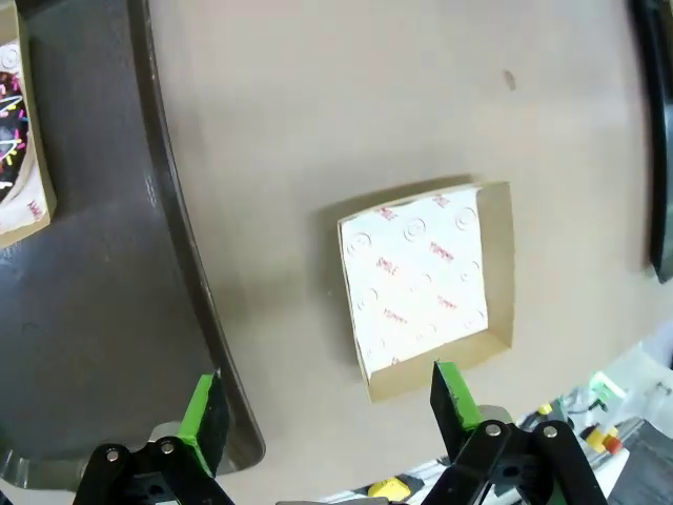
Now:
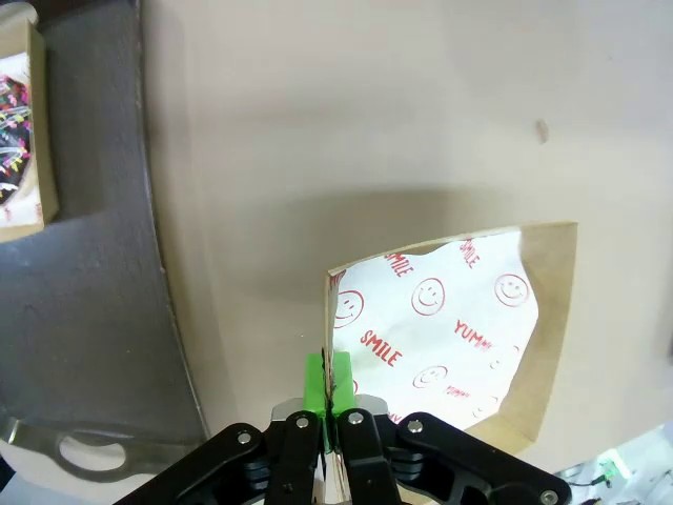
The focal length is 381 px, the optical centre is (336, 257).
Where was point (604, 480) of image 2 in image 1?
[599, 404]
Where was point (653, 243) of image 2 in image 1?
[613, 168]
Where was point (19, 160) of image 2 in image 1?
[13, 152]
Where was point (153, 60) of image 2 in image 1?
[151, 38]
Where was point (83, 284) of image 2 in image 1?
[92, 283]
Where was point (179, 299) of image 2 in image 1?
[201, 277]
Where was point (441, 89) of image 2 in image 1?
[426, 49]
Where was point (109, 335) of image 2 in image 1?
[127, 332]
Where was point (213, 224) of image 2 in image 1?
[231, 193]
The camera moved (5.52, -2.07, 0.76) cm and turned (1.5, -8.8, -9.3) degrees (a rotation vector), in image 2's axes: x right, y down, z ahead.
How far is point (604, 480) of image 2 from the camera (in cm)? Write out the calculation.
In image 1: (599, 404)
Lens distortion: too large to triangulate
Estimated depth ≈ 51.1 cm
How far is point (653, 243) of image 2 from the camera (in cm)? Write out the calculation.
In image 1: (613, 168)
Lens distortion: too large to triangulate
Estimated depth ≈ 25.8 cm
